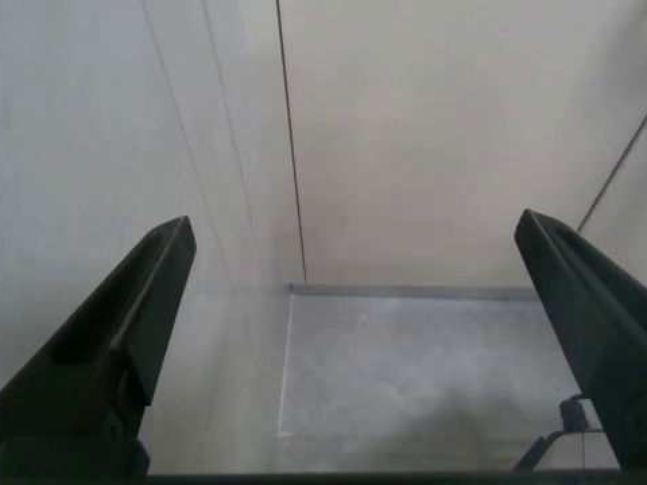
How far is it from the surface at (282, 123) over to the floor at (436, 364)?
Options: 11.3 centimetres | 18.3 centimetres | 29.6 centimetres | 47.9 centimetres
47.9 centimetres
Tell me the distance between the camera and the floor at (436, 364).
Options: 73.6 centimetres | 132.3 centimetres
73.6 centimetres
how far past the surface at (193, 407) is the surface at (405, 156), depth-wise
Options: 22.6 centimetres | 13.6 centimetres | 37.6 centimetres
22.6 centimetres
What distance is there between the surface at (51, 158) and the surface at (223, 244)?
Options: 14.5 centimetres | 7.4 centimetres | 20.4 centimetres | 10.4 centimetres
20.4 centimetres
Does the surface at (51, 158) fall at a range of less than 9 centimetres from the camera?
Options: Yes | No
No
